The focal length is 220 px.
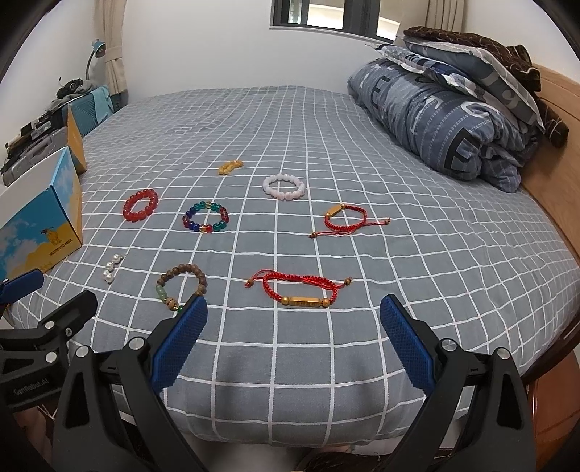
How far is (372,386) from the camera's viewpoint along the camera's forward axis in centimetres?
15.0

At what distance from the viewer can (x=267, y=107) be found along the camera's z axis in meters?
0.83

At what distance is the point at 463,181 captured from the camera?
475mm

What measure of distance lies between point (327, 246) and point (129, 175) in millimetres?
445

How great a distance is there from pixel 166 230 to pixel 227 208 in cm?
9.3

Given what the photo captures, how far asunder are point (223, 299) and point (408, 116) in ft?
2.26

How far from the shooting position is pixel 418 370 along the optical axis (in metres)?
0.07

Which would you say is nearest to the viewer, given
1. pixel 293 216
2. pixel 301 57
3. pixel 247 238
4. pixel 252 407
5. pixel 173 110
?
pixel 252 407

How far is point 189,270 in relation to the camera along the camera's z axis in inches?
8.74

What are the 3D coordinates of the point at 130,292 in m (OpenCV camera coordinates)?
(-0.181, 0.060, 0.189)

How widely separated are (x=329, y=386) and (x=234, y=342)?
88mm

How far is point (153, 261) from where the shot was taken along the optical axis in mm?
226

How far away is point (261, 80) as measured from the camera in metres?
1.00

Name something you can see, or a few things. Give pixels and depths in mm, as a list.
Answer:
- gold bar [306,302]: 203 mm

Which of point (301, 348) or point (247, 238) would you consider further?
point (247, 238)

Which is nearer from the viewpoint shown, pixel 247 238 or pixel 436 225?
pixel 247 238

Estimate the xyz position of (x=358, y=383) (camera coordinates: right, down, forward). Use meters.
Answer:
(0.053, 0.123, 0.152)

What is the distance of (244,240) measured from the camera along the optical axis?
0.27 metres
